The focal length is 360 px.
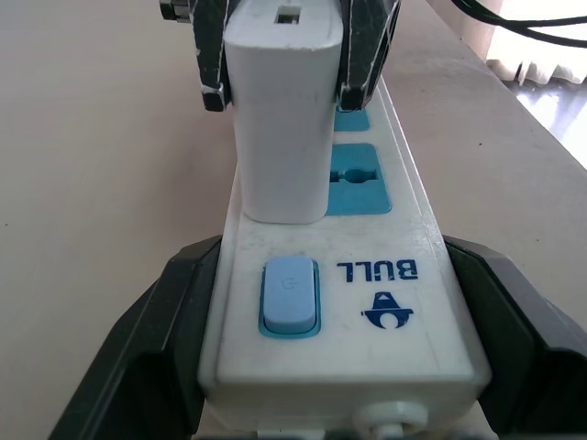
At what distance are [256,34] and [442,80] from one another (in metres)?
0.186

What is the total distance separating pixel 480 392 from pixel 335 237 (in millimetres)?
45

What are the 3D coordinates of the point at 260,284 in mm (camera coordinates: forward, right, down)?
(83, -8, 15)

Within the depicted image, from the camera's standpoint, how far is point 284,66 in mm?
67

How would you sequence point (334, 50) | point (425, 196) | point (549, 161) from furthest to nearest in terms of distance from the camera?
point (549, 161) > point (425, 196) > point (334, 50)

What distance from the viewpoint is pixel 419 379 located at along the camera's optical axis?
67 millimetres

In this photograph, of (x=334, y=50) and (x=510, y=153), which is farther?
(x=510, y=153)

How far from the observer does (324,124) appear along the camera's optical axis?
0.256 feet

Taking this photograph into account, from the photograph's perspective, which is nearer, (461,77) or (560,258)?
(560,258)

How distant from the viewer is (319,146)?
0.082m

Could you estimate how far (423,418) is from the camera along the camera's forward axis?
0.071 m

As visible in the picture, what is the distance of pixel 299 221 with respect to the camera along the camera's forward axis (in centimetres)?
9.6

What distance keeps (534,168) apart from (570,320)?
0.383ft

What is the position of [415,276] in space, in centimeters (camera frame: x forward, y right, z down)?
(8.3, 2.8, 1.3)

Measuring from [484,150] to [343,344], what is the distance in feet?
0.455

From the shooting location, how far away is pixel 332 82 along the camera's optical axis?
7.0 centimetres

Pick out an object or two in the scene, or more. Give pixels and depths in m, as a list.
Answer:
- small white cube charger [280, 120]: 0.075 m
- long white power strip [367, 276]: 0.083 m

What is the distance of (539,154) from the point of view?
0.540 feet
